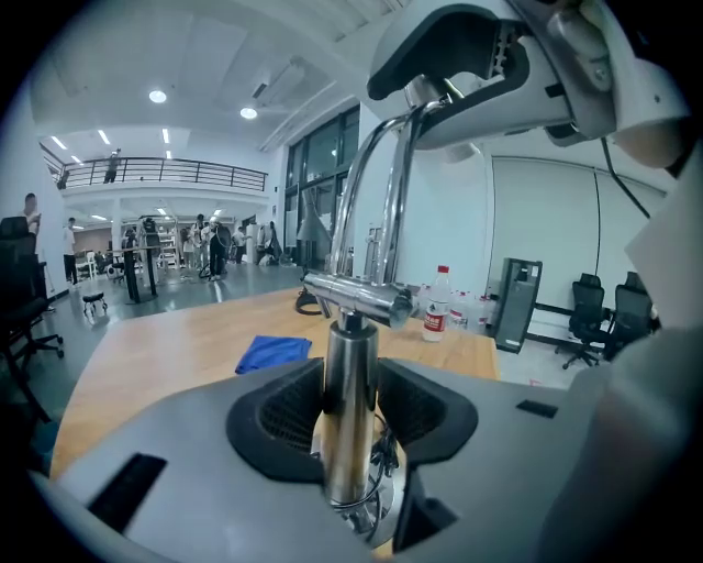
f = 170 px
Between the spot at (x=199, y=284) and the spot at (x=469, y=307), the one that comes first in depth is the spot at (x=469, y=307).
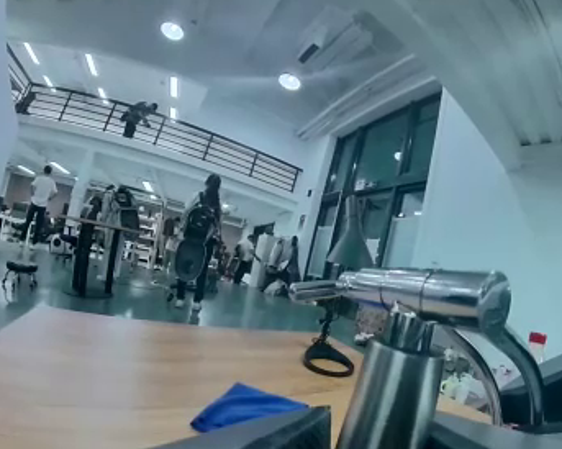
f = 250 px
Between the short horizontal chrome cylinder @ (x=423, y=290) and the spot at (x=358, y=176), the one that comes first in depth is the short horizontal chrome cylinder @ (x=423, y=290).
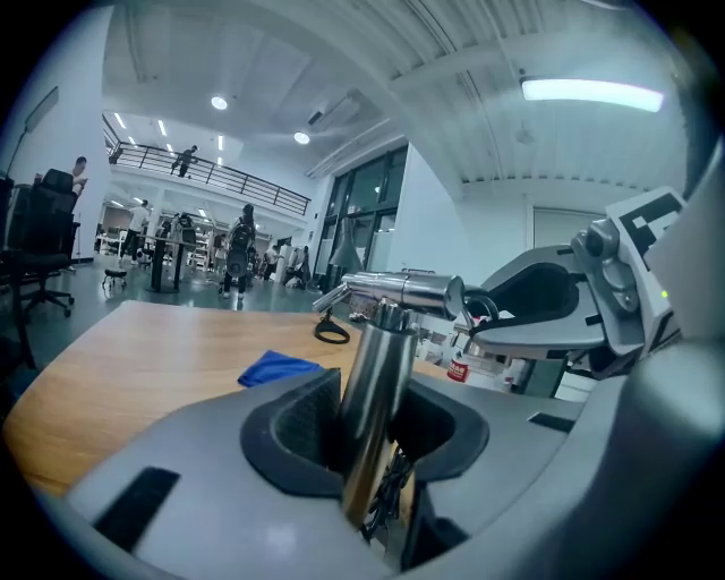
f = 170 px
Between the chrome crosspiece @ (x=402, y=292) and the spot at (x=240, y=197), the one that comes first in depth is the chrome crosspiece @ (x=402, y=292).
